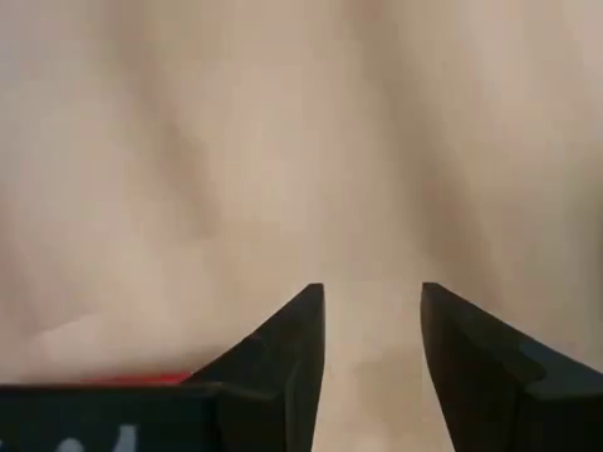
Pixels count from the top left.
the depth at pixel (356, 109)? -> About 23.5 centimetres from the camera.
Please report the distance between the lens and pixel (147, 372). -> The camera is 26.0 centimetres from pixel (147, 372).
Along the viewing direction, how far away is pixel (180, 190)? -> That's 25.0 centimetres.
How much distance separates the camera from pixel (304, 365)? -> The camera is 7.2 centimetres from pixel (304, 365).
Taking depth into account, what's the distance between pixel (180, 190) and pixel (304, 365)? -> I'd say 19.8 centimetres.
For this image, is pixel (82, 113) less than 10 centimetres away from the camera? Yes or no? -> No
